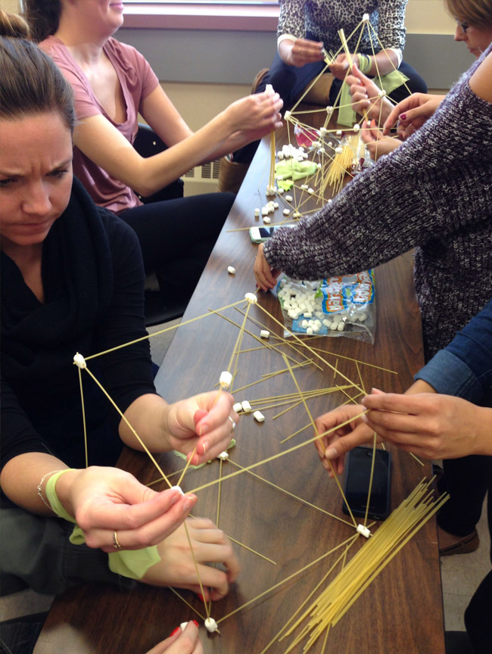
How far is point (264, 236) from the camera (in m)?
1.37
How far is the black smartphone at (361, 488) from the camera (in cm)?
82.4
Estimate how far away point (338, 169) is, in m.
1.61
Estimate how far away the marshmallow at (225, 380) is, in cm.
71.9
